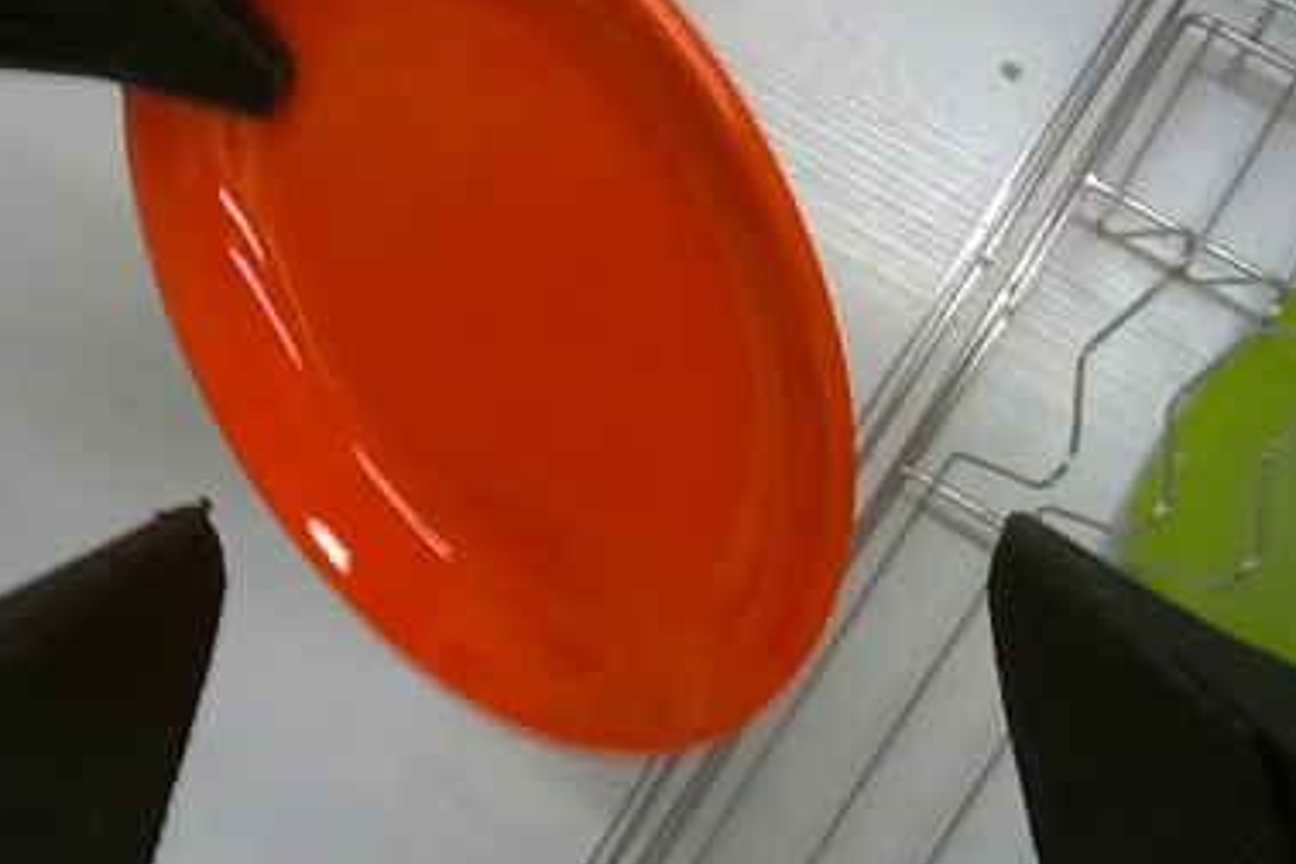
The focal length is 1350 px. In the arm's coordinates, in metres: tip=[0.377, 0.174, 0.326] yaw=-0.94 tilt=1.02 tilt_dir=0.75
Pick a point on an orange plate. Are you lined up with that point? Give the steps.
Orange plate: pixel (488, 272)
Going straight down, the gripper lands at: (682, 545)
Error right in the image: about -0.031 m
Error up in the image: about 0.042 m
Image right, in the arm's axes = (cos(yaw), sin(yaw)) = (cos(-0.94), sin(-0.94)) = (0.590, -0.808)
Image up, in the arm's axes = (-sin(yaw), cos(yaw)) = (0.808, 0.590)
Move = error right * image right + error up * image up = -0.031 * (0.590, -0.808) + 0.042 * (0.808, 0.590) = (0.016, 0.050) m
New position = tip + move = (0.377, 0.174) + (0.016, 0.050) = (0.393, 0.224) m
Length of the move = sqrt(0.016^2 + 0.050^2) = 0.052 m
Lined up (within 0.02 m)? 0.052 >= 0.02, so no
